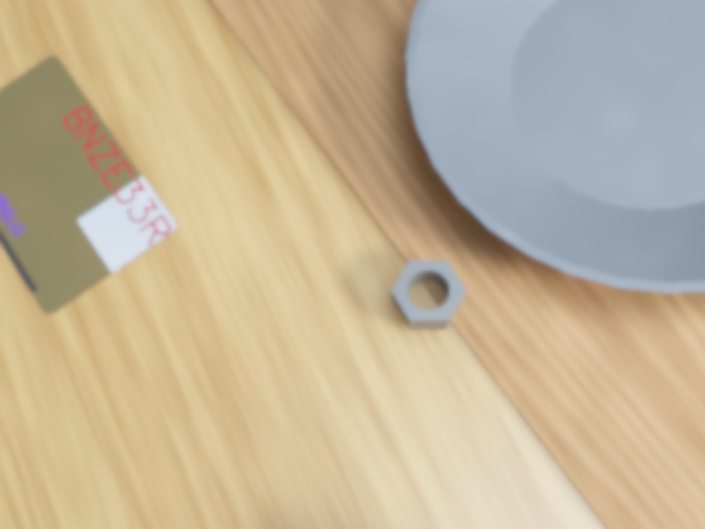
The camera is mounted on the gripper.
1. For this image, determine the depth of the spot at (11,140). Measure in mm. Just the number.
337
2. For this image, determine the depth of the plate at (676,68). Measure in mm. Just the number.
326
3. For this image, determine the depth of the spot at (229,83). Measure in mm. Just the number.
341
